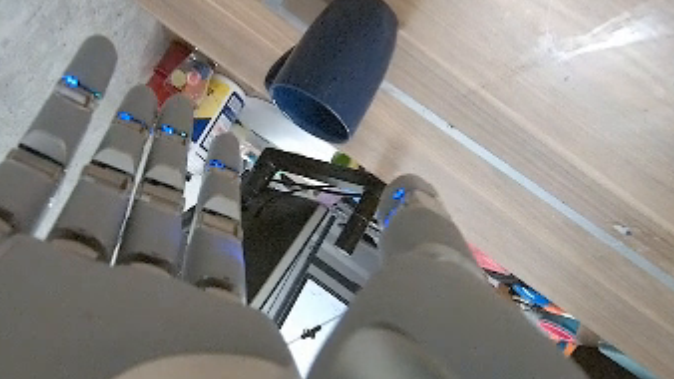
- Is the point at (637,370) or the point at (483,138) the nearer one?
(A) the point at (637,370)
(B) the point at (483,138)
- B
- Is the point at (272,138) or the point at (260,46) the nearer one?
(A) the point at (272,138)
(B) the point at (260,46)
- B
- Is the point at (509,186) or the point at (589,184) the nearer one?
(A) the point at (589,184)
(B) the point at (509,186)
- A
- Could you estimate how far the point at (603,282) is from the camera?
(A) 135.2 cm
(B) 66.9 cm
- B
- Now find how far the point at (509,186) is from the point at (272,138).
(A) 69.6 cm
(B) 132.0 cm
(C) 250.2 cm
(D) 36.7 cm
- A
